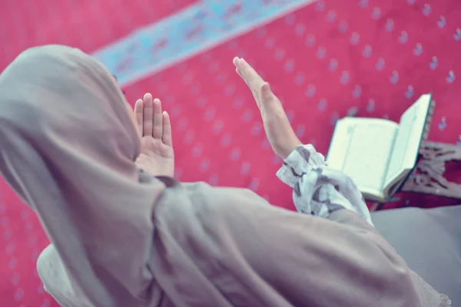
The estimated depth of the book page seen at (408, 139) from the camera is 133.0 cm.
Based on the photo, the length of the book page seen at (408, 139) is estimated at 21.0 cm.
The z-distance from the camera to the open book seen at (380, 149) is 142.0 cm.
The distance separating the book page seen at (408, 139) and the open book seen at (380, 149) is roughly 10.0 cm.
